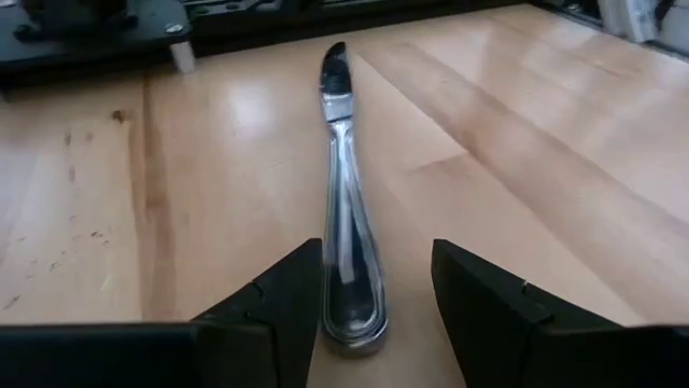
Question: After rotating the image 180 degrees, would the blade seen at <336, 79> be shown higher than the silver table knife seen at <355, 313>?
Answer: no

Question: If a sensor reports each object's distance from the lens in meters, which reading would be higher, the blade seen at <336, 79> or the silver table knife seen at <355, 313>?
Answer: the blade

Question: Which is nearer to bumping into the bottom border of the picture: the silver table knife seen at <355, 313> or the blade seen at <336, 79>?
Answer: the silver table knife

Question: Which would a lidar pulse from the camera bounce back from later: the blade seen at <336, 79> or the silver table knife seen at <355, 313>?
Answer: the blade

